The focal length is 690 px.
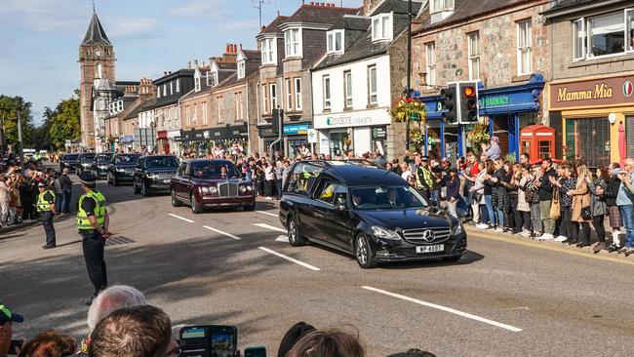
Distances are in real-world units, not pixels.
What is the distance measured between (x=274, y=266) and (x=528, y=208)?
6.36m

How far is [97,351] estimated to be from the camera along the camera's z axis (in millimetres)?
3010

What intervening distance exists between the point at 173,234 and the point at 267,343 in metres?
10.6

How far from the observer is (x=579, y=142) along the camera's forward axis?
23.5m

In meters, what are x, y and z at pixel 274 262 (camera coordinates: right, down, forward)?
(-0.81, 1.60, 13.11)

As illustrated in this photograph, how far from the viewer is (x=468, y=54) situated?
1147 inches

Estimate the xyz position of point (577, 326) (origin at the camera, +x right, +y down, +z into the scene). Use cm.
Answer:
(303, 172, 802)

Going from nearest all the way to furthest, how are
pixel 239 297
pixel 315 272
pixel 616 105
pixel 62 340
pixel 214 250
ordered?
1. pixel 62 340
2. pixel 239 297
3. pixel 315 272
4. pixel 214 250
5. pixel 616 105

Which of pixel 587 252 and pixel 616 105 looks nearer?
pixel 587 252

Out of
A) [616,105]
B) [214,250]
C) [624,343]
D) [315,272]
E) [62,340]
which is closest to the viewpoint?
[62,340]

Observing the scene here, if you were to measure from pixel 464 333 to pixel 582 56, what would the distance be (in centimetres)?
1806

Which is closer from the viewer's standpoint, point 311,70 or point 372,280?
point 372,280

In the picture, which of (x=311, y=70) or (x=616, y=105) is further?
(x=311, y=70)

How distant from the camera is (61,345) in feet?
12.8

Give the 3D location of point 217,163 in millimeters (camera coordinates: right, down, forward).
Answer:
(-3440, -525, 23953)

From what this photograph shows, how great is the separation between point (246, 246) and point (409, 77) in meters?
13.4

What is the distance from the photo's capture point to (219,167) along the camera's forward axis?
23.8 metres

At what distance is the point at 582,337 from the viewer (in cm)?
753

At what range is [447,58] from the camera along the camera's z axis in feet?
100

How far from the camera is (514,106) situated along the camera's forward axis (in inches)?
1032

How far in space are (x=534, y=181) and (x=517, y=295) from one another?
19.3 ft

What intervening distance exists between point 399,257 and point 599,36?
14568 mm

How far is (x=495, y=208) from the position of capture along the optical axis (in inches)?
667
